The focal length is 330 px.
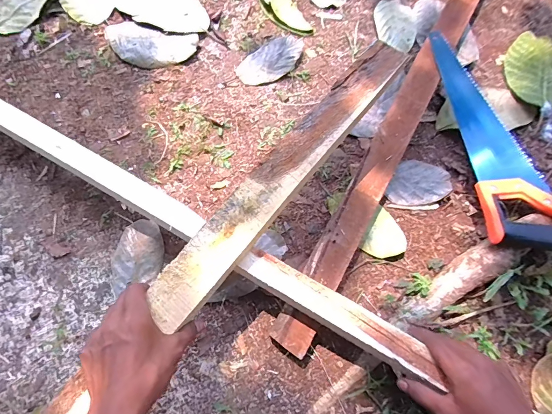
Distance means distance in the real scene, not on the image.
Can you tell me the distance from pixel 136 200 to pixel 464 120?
0.554m

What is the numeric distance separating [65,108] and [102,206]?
23.4 centimetres

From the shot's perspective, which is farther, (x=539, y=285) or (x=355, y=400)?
(x=539, y=285)

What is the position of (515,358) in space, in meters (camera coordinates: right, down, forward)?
(0.368, 0.234, 0.530)

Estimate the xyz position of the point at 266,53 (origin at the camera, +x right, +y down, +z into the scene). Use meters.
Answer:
(-0.021, -0.317, 0.691)

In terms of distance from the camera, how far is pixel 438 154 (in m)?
0.634

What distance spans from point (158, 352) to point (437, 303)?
393 millimetres

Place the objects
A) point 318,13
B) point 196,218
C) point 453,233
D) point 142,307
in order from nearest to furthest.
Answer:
point 142,307 < point 196,218 < point 453,233 < point 318,13

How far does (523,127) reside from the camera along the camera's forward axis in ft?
2.202

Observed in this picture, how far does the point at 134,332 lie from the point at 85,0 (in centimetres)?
77.3

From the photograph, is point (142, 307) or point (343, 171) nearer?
point (142, 307)

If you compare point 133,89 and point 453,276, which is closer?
point 453,276

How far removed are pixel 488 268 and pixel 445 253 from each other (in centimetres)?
6.0

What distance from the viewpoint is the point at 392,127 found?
1.943 feet

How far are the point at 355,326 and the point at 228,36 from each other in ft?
2.056

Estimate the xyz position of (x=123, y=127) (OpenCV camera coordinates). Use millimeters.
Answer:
(-290, -150, 622)

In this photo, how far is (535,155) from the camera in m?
0.644

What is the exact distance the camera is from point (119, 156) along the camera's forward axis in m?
0.597

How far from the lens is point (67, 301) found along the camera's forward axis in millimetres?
505

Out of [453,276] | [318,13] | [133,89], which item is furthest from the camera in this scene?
[318,13]

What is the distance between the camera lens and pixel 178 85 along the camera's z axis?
2.181ft

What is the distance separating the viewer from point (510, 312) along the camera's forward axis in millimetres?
550

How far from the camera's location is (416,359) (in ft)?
1.346
